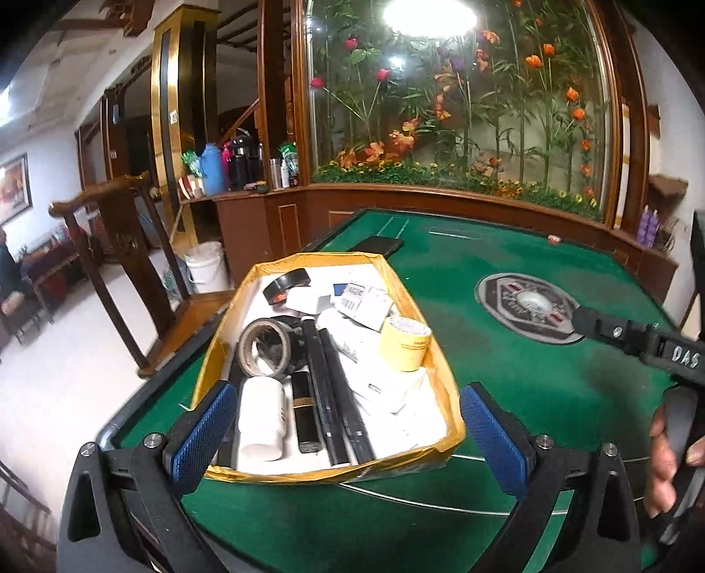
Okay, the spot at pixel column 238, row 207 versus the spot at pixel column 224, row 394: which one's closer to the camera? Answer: the spot at pixel column 224, row 394
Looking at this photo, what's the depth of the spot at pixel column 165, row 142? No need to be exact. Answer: 147 cm
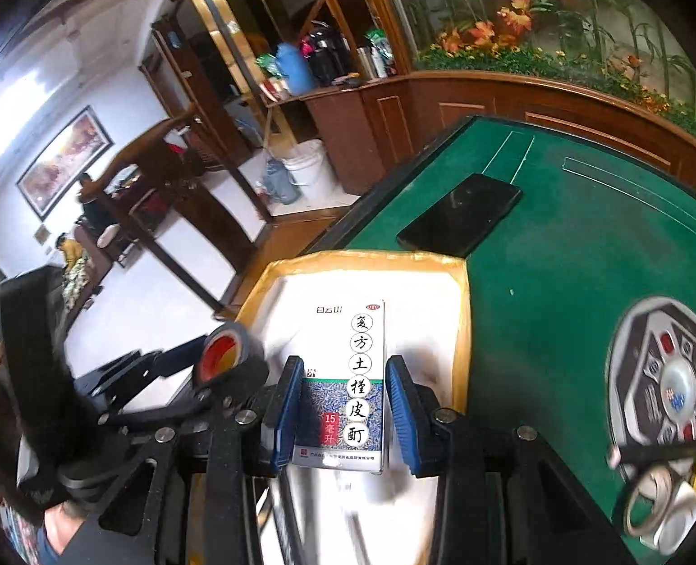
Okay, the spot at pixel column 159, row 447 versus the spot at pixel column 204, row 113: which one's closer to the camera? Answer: the spot at pixel column 159, row 447
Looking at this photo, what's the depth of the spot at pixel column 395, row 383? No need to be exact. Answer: 10 cm
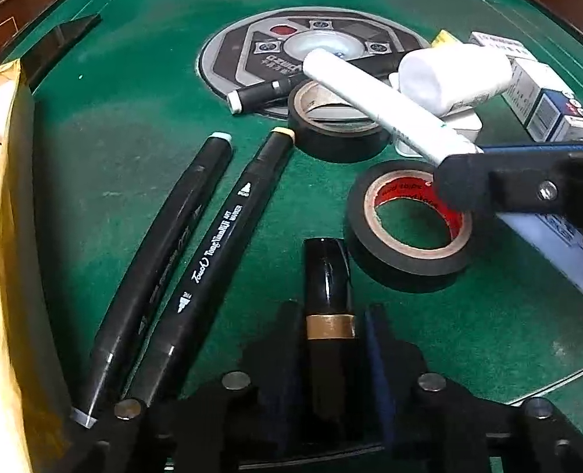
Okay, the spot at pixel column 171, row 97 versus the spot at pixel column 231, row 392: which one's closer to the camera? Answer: the spot at pixel column 231, row 392
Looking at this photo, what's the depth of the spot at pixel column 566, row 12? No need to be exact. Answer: 94 cm
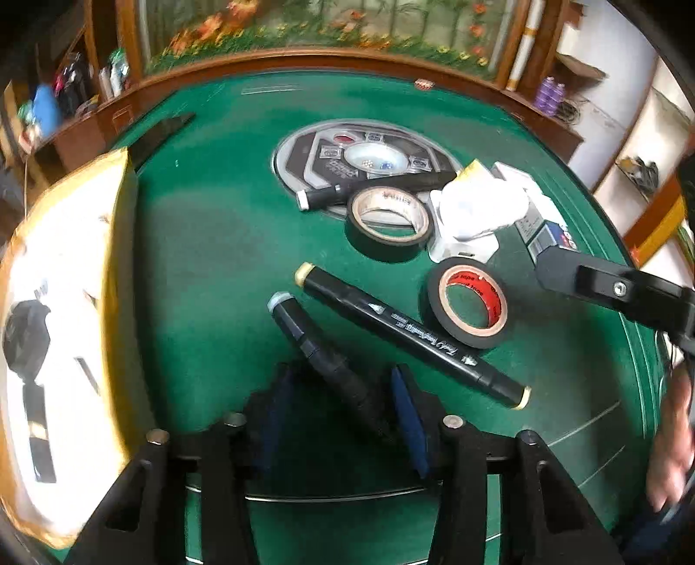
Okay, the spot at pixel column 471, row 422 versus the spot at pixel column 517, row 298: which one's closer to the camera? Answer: the spot at pixel column 471, row 422
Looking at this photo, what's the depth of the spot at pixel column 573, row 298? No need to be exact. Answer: 17 cm
